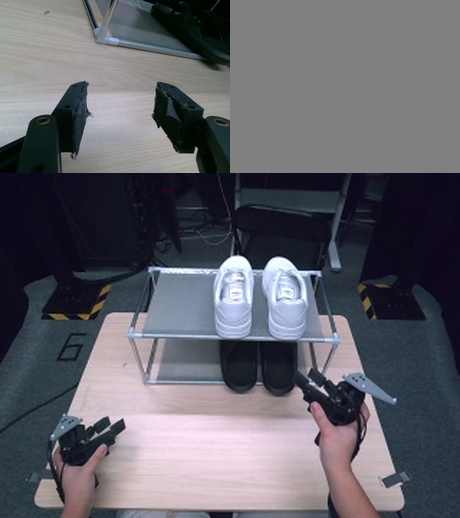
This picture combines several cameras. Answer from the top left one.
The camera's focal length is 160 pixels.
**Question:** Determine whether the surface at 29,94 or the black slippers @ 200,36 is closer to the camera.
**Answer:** the surface at 29,94

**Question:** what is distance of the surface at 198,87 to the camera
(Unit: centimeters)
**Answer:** 26.1 cm

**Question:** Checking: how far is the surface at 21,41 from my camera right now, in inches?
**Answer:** 7.0 in

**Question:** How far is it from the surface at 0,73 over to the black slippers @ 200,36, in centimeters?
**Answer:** 35.1 cm

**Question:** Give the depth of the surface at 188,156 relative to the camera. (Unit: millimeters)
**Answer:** 157 mm

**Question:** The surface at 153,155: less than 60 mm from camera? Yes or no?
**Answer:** no

